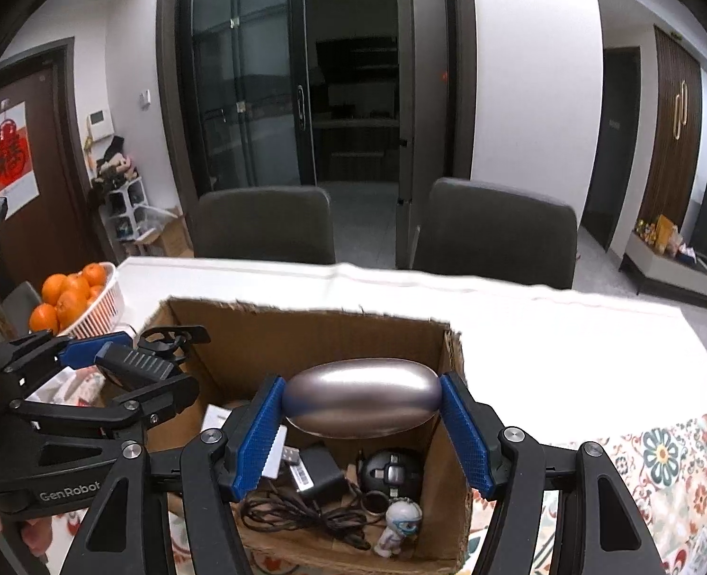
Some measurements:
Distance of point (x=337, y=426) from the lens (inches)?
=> 3.8 in
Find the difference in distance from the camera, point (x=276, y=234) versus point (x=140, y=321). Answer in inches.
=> 6.3 in
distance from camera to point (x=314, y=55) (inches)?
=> 95.0 in
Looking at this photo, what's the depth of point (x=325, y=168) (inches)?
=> 122.1 in
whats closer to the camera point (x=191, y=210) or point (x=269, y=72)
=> point (x=269, y=72)
